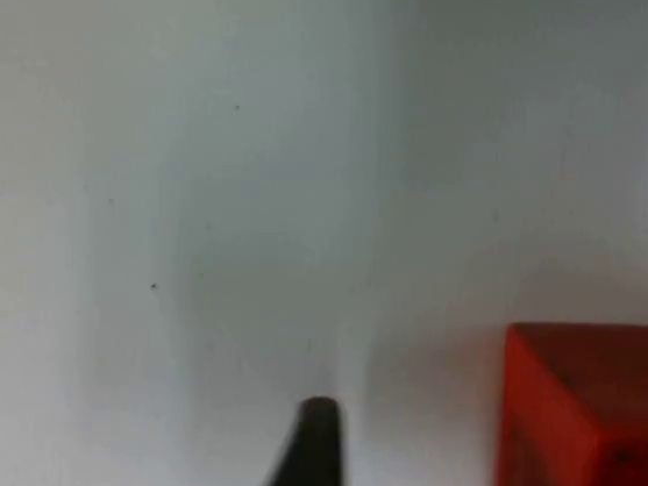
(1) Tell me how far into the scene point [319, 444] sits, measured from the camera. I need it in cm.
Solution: About 9.8 cm.
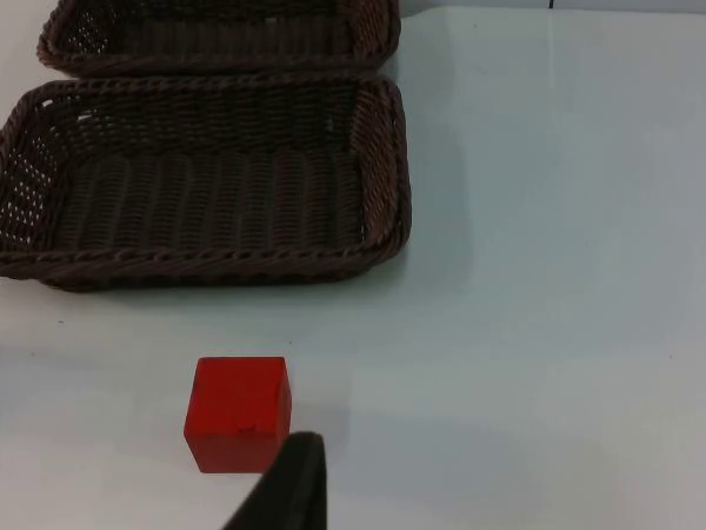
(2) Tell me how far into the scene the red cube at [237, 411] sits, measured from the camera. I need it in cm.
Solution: About 38.1 cm.
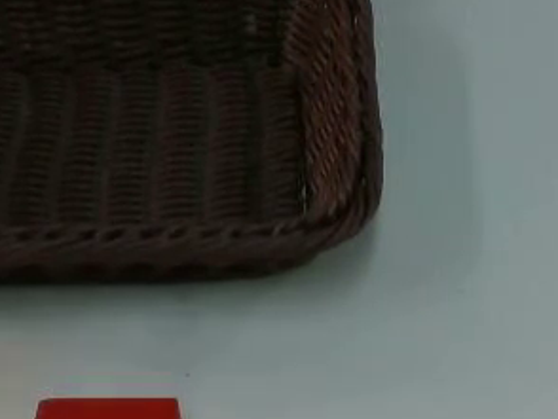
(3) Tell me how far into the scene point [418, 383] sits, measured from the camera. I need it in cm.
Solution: About 45.5 cm.
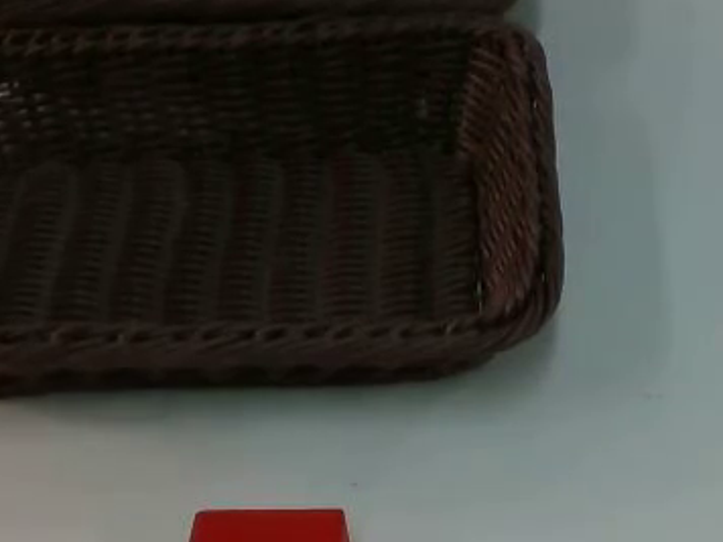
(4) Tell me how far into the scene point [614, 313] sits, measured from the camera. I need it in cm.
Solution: About 51.0 cm.
